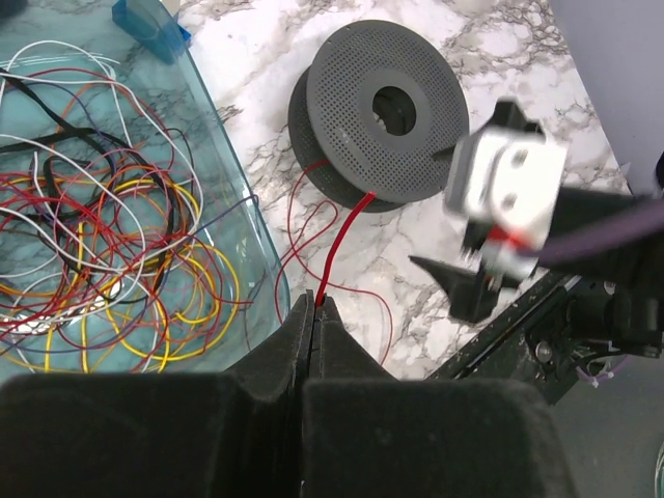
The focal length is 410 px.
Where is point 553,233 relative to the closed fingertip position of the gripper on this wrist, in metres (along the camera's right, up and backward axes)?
(0.134, 0.030, -0.087)

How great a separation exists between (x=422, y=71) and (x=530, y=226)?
330 mm

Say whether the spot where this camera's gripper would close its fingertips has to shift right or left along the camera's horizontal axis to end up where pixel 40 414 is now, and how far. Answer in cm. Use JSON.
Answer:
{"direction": "left", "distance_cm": 1.7}

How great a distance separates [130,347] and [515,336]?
48.0cm

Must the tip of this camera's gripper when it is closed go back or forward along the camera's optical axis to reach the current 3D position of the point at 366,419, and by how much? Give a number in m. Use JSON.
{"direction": "back", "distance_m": 0.117}

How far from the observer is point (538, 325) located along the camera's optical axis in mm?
574

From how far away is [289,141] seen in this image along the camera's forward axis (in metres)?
0.453

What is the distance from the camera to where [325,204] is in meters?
0.464

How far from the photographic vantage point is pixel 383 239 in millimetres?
491

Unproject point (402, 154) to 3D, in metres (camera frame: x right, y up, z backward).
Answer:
(0.071, 0.106, -0.430)

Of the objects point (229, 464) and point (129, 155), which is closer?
point (229, 464)

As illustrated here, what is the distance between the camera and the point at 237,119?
431 millimetres

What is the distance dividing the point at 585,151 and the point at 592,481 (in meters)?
0.507

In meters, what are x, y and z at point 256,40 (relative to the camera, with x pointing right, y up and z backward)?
(-0.086, 0.236, -0.447)

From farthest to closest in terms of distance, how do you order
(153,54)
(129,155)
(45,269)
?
1. (153,54)
2. (129,155)
3. (45,269)

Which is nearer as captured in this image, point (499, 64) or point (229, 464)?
point (229, 464)

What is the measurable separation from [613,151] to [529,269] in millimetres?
656

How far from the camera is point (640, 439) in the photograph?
64.2cm

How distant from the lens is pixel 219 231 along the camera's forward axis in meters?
0.414

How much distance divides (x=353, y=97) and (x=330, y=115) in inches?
1.39

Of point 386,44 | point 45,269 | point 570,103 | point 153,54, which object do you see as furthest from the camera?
point 570,103

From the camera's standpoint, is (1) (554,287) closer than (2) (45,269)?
No

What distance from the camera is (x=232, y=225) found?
0.420 m

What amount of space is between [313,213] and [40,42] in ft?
0.960

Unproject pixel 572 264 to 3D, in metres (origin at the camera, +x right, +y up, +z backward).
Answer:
(0.143, -0.006, -0.243)

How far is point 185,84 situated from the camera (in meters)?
0.413

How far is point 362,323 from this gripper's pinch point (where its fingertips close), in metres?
0.329
